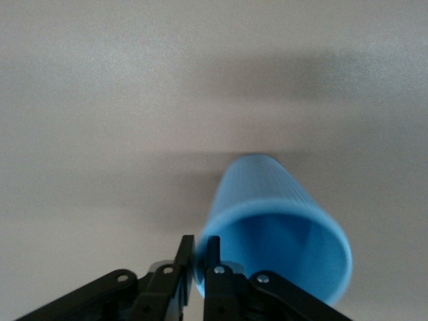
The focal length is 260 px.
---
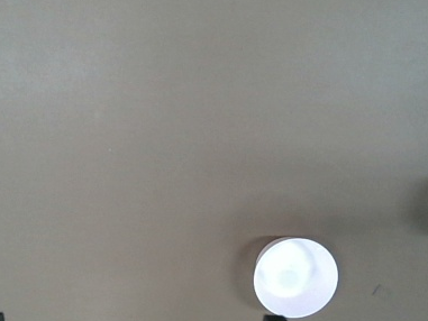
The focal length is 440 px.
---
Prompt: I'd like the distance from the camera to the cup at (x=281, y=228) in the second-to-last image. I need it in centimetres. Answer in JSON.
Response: {"estimate_cm": 20.4}

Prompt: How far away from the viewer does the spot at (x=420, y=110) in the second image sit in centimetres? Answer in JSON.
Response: {"estimate_cm": 65.1}

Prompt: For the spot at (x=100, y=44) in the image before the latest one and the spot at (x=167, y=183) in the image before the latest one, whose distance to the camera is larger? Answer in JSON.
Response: {"estimate": "spot at (x=167, y=183) in the image before the latest one"}

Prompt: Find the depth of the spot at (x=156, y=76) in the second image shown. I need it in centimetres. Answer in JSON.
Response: {"estimate_cm": 60.8}

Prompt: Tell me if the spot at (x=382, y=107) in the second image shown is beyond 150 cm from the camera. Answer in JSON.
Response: {"estimate": false}

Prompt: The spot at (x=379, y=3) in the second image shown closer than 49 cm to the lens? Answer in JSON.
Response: {"estimate": false}

